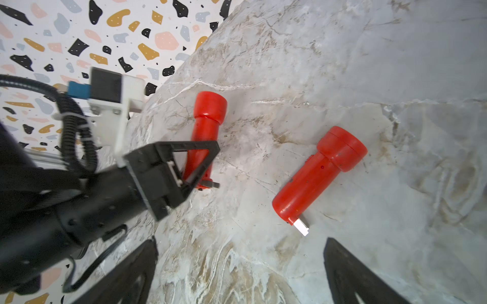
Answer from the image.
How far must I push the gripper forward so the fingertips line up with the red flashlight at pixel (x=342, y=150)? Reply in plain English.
The remaining forward travel before the fingers are even with the red flashlight at pixel (x=342, y=150) is 3.9 inches.

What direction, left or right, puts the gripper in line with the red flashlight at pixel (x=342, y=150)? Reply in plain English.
To bring the tool in line with the red flashlight at pixel (x=342, y=150), nudge it right.

